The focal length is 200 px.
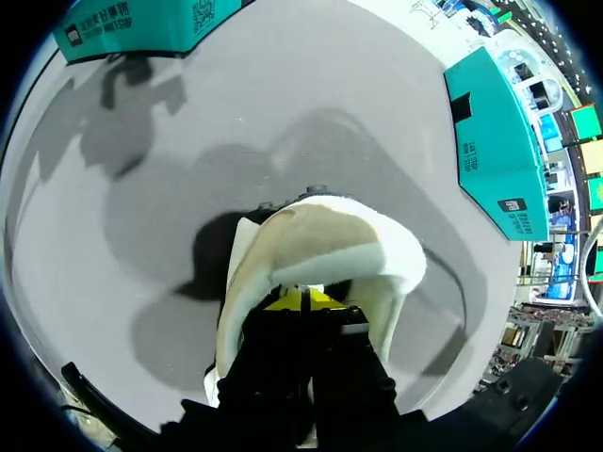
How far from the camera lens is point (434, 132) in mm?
229

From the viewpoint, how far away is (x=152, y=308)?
120 millimetres

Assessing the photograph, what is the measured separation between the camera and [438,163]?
22.4cm

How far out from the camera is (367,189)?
7.22 inches

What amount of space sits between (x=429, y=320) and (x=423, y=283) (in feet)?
0.208

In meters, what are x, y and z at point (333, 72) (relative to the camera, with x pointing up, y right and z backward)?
(0.166, 0.031, -0.185)

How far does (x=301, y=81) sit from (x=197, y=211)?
16.1 cm

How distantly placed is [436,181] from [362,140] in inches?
4.83

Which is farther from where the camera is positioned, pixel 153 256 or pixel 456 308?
pixel 456 308

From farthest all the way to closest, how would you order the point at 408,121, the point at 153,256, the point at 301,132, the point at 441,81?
1. the point at 441,81
2. the point at 408,121
3. the point at 301,132
4. the point at 153,256

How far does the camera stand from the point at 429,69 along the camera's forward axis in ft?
0.850

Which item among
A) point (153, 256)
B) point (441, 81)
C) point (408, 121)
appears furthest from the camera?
point (441, 81)

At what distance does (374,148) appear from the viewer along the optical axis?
190mm

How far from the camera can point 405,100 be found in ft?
0.711

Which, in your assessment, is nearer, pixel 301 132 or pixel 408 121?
pixel 301 132

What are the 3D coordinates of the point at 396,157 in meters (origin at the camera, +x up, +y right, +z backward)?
(0.066, 0.100, -0.199)

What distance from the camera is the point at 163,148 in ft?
0.431

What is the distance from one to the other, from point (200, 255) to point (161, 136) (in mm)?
110

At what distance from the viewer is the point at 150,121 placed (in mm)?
127

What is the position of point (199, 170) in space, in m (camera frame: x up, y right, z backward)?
(0.037, -0.085, -0.141)

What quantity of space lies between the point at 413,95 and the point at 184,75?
0.978ft

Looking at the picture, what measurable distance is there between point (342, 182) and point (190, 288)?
0.520ft

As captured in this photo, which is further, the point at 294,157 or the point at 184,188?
the point at 294,157
